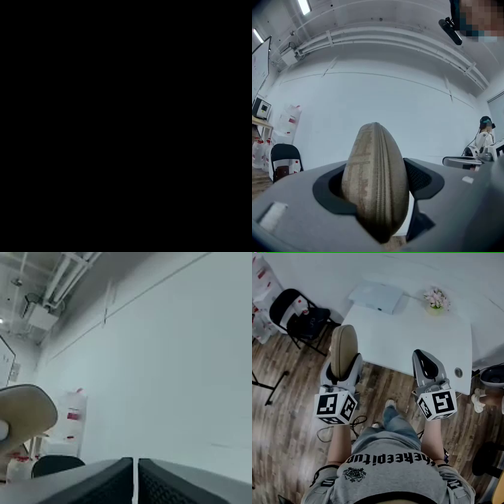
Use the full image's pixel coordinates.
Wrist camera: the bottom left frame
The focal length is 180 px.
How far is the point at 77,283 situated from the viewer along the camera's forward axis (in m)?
3.093

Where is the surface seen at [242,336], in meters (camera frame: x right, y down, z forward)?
(0.487, -0.172, 0.664)

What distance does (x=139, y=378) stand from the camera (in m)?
1.142

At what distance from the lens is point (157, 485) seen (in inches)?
3.45

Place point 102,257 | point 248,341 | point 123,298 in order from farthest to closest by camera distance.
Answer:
point 102,257, point 123,298, point 248,341

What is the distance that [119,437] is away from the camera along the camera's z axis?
3.774 feet

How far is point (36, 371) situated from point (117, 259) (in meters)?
3.474

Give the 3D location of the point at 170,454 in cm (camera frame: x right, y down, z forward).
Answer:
(20.9, 36.2, 80.9)

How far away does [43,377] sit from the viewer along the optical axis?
11.474 feet

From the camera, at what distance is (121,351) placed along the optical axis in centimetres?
140.1

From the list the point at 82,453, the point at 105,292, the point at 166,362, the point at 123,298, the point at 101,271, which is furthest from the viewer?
the point at 101,271

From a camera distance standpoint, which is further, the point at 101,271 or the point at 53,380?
the point at 53,380

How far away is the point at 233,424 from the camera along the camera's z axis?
2.030 ft

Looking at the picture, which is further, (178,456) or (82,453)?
(82,453)

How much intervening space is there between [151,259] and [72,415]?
1559 mm

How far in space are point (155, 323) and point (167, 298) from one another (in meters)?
0.190

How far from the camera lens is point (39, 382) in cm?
382.1

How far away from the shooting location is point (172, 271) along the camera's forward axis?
115.5 cm

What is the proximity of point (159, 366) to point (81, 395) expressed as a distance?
2.970 ft

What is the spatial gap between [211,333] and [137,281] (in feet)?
3.373

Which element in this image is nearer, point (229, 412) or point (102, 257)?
point (229, 412)

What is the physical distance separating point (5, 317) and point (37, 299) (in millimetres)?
1510

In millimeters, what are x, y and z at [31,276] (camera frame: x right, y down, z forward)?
(-1674, -1764, 2763)
